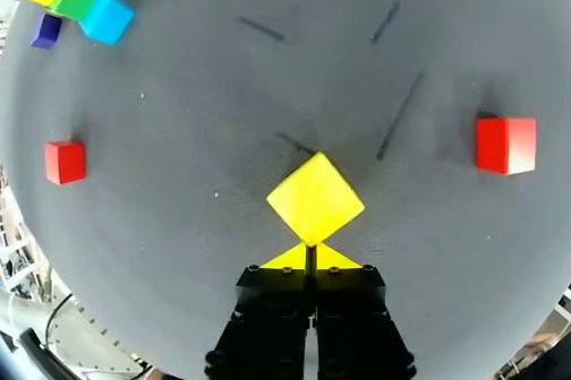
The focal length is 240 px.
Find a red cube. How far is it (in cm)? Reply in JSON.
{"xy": [505, 138], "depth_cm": 9.7}
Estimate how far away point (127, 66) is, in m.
0.117
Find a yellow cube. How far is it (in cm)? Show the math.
Position in the image: (314, 200)
Edge pixels: (287, 224), (344, 178)
Size in the image = √((344 - 287)² + (224 - 178)²) = 73 px
Actual size ≈ 3.2 cm
Depth = focal length × actual size / size in the image = 240 × 3.2 / 73 = 10.5 cm
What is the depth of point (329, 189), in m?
0.095
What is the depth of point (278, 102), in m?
0.122
